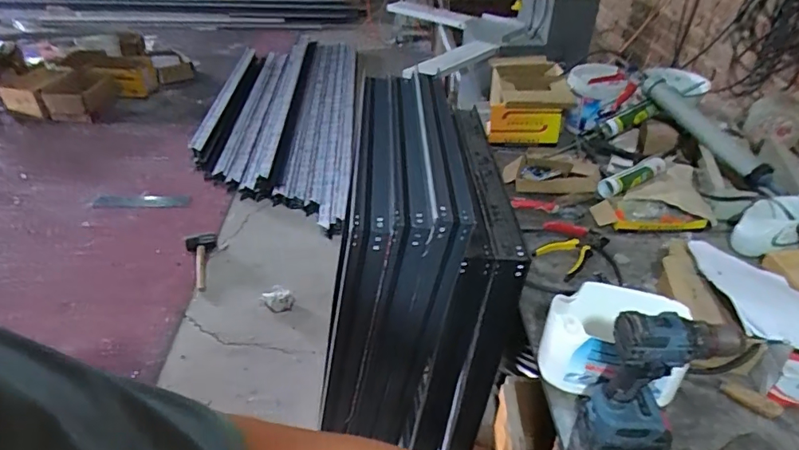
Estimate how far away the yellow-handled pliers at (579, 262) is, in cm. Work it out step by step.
Edge pixels: (565, 280), (608, 239)
Physical size across the view ≈ 12.9 cm
Size in the image = √((608 - 565)² + (280 - 239)²) = 59 px
Focal length ≈ 500 px
Distance from the camera = focal length · physical size / size in the image = 500 · 12.9 / 59 = 109.3 cm
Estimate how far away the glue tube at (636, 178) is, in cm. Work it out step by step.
Edge pixels: (597, 194), (665, 161)
Physical size across the view ≈ 19.7 cm
Size in the image = √((665 - 597)² + (194 - 161)²) = 76 px
Distance from the camera = focal length · physical size / size in the image = 500 · 19.7 / 76 = 129.6 cm
